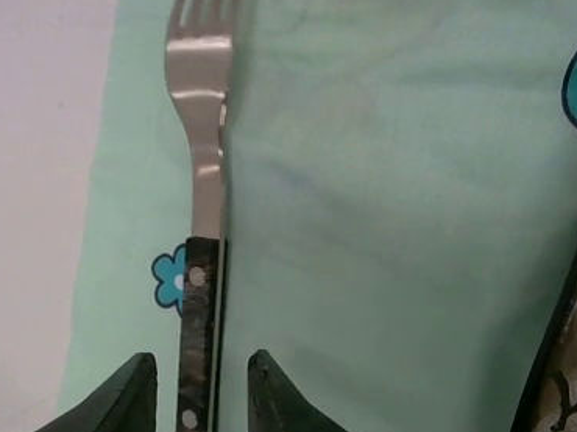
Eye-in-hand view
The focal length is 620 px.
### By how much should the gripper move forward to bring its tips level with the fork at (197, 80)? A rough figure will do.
It's 3 inches.

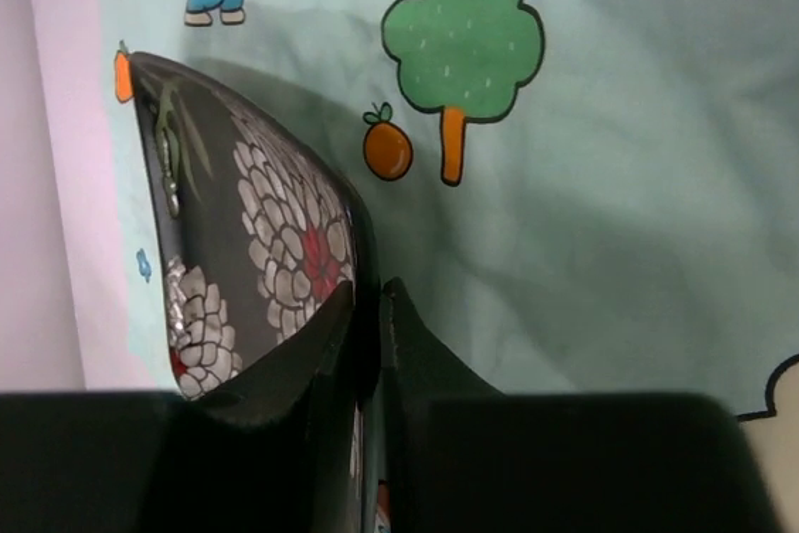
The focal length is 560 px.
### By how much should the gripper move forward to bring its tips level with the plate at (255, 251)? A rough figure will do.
It's 2 inches.

